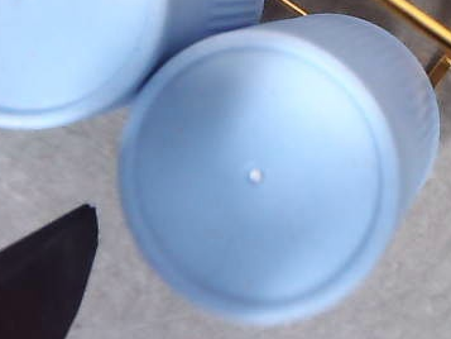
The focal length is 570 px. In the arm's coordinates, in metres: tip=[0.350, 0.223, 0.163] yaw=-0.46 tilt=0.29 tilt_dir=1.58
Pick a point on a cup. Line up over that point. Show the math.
Cup: pixel (279, 144)
Spot straight below the gripper: (298, 222)
Error right in the image ≈ -0.004 m
Error up in the image ≈ 0.018 m
Image right, in the arm's axes = (cos(yaw), sin(yaw)) = (cos(-0.46), sin(-0.46)) = (0.896, -0.444)
Image up, in the arm's axes = (-sin(yaw), cos(yaw)) = (0.444, 0.896)
Move = error right × image right + error up × image up = -0.004 × (0.896, -0.444) + 0.018 × (0.444, 0.896) = (0.004, 0.018) m
New position = tip + move = (0.350, 0.223) + (0.004, 0.018) = (0.354, 0.241) m
Length of the move = √(0.004² + 0.018²) = 0.018 m
Already lined up (within 0.02 m)? 0.018 < 0.02, so yes
